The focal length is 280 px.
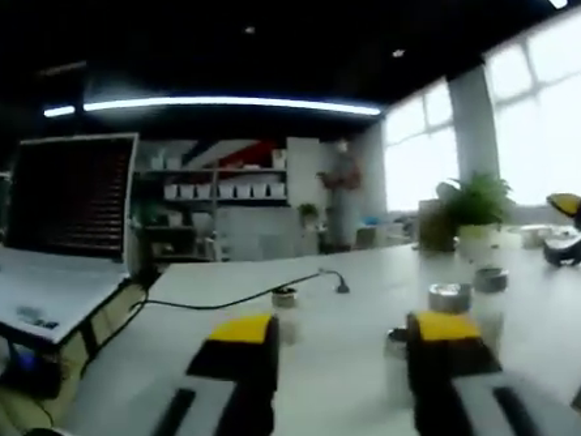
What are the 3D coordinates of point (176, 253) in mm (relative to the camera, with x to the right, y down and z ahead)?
(-2224, 710, 4956)

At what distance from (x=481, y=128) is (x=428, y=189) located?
1307mm

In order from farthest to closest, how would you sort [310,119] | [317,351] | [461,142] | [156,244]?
1. [310,119]
2. [156,244]
3. [461,142]
4. [317,351]

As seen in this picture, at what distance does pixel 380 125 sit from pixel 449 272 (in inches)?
185.26

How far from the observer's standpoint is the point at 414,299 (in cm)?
58.3

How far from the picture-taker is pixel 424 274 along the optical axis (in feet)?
2.600

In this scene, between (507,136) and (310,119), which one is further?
(310,119)

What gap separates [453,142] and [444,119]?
0.402 meters

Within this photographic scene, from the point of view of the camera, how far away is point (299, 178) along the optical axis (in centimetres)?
582.5

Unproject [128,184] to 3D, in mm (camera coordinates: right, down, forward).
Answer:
(-296, -52, 428)

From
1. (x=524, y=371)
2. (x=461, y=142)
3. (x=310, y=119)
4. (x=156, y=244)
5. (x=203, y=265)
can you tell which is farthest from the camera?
(x=310, y=119)

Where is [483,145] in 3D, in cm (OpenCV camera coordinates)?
(221.3, -82.7, 250.1)

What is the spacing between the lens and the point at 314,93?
4.359 m

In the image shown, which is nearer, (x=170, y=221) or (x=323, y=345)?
(x=323, y=345)

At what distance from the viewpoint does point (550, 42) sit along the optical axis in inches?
49.88

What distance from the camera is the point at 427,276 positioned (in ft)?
2.551

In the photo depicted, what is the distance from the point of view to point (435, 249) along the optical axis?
1.171 meters

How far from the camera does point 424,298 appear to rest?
1.889 ft

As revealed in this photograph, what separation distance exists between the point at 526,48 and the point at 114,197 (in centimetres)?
337.8

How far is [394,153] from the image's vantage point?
4.467 m

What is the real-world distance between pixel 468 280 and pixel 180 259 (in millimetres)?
4989

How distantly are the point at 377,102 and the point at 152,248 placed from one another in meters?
5.130

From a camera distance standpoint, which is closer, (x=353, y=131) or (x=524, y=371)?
(x=524, y=371)
